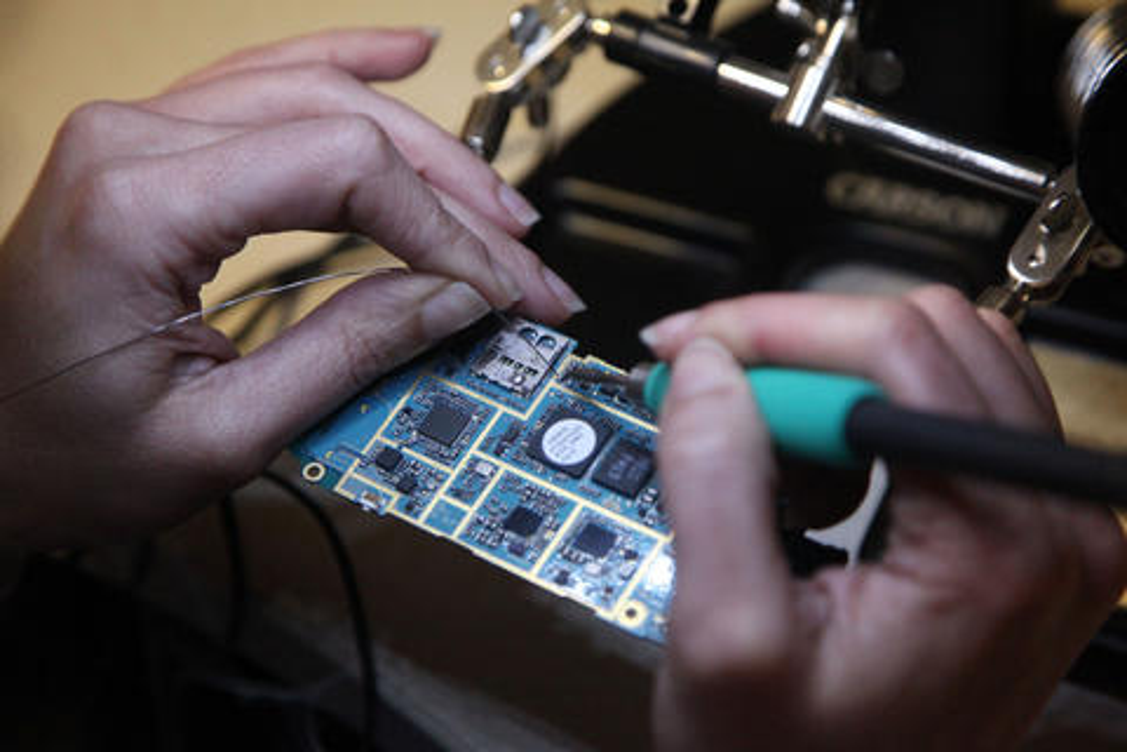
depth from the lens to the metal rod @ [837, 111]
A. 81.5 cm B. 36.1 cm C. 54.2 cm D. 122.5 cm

B. 36.1 cm

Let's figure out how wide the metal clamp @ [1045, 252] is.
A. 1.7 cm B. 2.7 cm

A. 1.7 cm

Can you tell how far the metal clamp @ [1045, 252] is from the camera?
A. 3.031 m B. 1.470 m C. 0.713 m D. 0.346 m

D. 0.346 m

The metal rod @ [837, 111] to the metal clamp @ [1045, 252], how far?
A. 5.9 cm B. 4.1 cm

A. 5.9 cm

